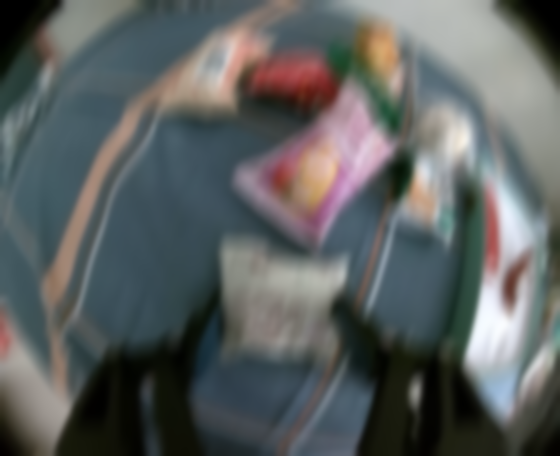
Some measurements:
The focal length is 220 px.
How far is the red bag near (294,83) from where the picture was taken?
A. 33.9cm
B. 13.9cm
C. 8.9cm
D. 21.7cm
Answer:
B
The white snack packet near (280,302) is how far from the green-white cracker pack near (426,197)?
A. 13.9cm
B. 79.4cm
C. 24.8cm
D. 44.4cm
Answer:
A
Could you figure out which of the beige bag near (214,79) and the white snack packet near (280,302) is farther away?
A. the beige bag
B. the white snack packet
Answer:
A
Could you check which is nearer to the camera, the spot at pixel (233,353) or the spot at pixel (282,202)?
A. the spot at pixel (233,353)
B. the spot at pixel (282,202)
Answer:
A
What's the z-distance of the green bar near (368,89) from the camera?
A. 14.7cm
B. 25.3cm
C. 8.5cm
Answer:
A
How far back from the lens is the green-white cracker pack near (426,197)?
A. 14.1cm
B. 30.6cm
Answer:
A
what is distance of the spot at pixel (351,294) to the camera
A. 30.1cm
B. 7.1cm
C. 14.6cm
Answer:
C
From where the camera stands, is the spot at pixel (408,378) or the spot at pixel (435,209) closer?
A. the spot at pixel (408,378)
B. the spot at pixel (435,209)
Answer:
A
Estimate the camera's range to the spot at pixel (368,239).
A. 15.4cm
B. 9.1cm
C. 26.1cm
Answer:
A
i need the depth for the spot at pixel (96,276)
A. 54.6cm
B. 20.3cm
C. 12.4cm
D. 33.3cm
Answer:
C
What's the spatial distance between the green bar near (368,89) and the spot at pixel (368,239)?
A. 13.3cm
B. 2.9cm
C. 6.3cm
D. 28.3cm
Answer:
A
